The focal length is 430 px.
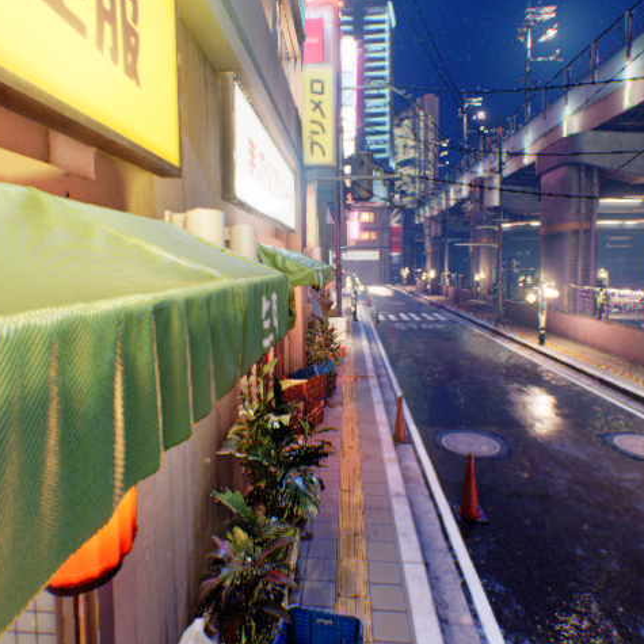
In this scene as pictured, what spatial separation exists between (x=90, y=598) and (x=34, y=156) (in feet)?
7.95

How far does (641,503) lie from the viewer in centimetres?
658

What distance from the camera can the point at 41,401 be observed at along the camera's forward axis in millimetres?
531

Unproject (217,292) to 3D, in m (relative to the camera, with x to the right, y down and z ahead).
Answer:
(-0.31, -0.09, 1.26)

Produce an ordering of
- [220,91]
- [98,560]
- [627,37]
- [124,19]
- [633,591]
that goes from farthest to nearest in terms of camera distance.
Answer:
[627,37], [633,591], [220,91], [124,19], [98,560]

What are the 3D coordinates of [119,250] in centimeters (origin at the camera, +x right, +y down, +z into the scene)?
(-67, -24, 139)

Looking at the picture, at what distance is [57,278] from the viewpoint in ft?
3.54

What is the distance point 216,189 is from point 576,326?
17.2 meters

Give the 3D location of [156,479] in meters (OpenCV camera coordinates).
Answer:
(-1.20, 1.12, 3.20)

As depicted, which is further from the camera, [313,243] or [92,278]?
[313,243]

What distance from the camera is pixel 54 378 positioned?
0.56 metres

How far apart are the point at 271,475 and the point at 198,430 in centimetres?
103

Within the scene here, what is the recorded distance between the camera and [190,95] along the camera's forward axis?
3.70m

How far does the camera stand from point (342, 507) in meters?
6.03

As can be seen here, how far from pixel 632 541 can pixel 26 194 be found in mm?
7191

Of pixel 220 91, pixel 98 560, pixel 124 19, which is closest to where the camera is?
pixel 98 560

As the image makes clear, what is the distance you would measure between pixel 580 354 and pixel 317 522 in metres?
13.4

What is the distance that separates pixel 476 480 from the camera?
7226mm

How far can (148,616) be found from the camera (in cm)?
312

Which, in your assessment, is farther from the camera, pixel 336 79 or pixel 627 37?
pixel 627 37

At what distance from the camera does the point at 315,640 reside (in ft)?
12.6

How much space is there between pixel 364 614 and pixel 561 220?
2216 cm

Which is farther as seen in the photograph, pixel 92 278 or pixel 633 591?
pixel 633 591
